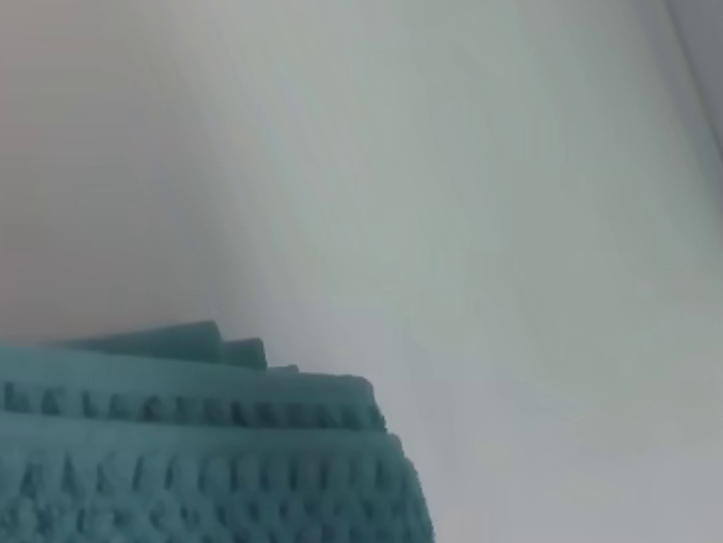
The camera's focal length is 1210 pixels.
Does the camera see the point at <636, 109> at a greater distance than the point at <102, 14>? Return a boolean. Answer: True
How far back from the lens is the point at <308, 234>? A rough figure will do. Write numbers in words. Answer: Two hundred eighty-one millimetres
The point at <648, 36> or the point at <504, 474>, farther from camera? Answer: The point at <648, 36>
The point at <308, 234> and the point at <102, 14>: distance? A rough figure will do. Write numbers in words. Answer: Seventy millimetres
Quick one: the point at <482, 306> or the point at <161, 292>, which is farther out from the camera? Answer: The point at <482, 306>
